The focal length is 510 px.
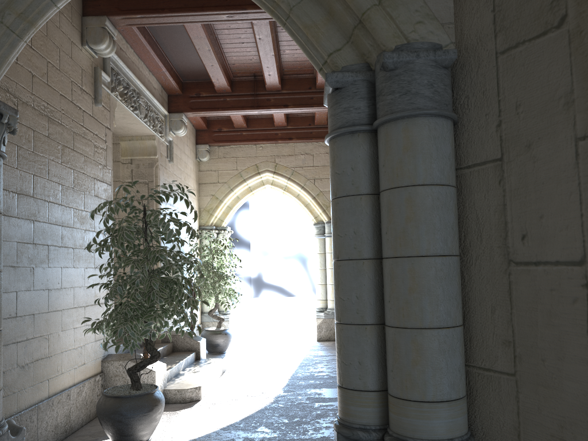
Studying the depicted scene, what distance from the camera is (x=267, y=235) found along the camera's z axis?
9400 mm

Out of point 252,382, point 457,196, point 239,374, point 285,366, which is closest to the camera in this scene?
point 457,196

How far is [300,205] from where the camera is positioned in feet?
25.4

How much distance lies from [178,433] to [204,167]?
496 centimetres

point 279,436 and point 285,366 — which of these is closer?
point 279,436

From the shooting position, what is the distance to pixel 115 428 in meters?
2.98

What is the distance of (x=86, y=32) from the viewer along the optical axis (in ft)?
12.2

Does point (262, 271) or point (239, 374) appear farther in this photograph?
point (262, 271)

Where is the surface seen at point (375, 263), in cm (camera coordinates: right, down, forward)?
(29, 7, 181)

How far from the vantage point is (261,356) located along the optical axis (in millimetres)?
6233

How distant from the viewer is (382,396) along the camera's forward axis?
1.79 m

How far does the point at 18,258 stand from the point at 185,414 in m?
1.65

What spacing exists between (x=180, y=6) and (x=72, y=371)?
8.87 feet

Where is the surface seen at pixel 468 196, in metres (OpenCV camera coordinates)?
(0.60, -0.16, 1.75)

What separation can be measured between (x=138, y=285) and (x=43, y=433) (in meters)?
1.04

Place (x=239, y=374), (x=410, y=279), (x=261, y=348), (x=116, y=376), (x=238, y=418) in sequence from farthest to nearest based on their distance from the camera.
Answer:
(x=261, y=348) → (x=239, y=374) → (x=116, y=376) → (x=238, y=418) → (x=410, y=279)

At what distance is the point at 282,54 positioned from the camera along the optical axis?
5.42 m

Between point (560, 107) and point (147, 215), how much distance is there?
2.36 meters

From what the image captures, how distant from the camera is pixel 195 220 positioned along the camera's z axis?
10.6 feet

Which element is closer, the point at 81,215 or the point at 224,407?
the point at 81,215

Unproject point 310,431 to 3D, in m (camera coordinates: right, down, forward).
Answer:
(0.10, 1.19, 3.24)

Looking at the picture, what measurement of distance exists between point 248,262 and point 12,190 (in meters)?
6.67

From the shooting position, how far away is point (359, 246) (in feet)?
5.97
